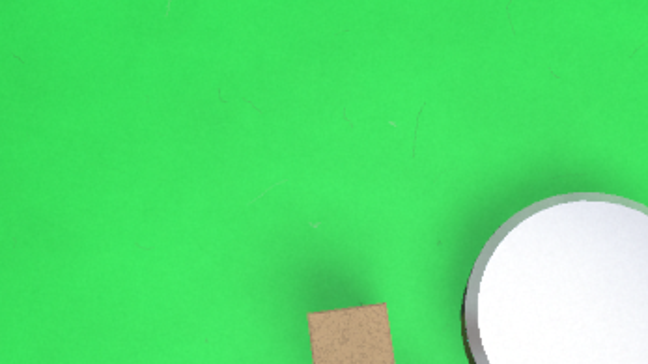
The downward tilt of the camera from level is 76°.
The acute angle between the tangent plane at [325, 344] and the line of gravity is 90°.
